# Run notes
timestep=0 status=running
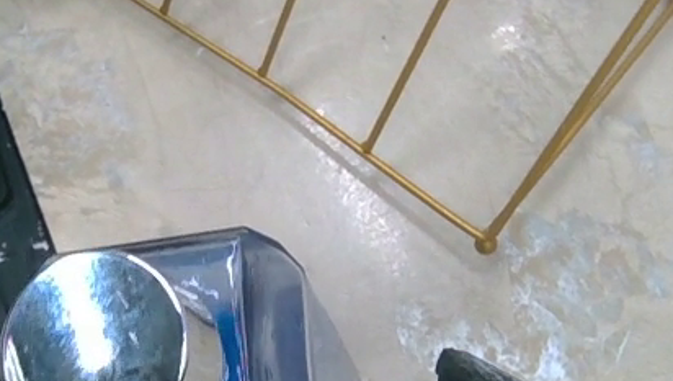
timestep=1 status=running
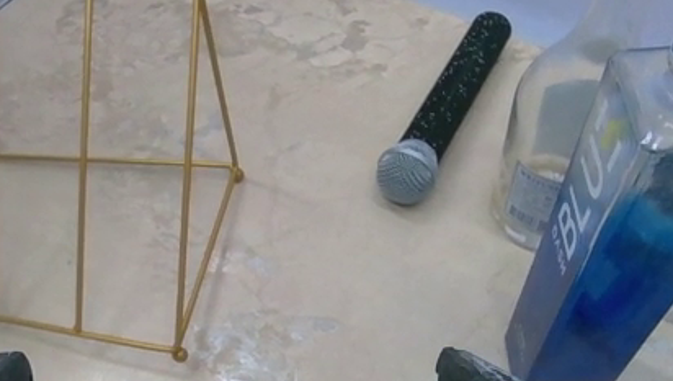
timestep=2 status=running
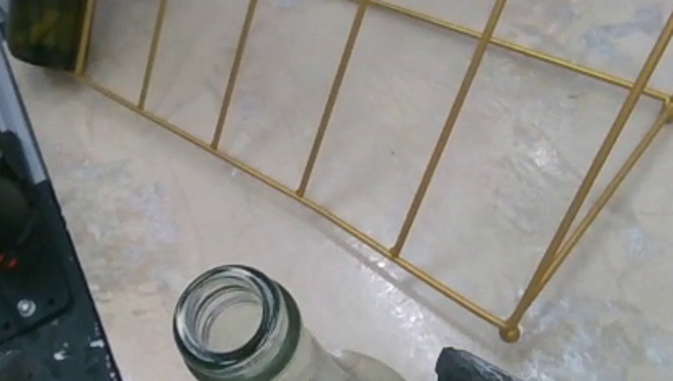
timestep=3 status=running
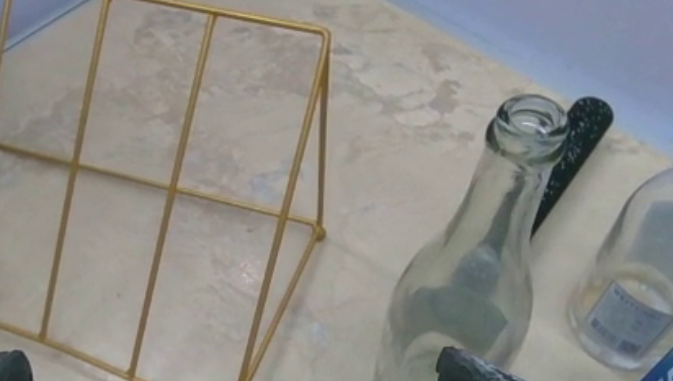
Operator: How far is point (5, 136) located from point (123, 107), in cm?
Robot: 12.4
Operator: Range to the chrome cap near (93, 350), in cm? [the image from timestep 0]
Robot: 10.7
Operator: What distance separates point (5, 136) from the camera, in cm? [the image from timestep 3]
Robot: 69.5
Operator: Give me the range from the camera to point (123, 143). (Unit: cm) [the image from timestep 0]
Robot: 47.0
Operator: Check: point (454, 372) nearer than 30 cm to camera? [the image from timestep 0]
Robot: yes
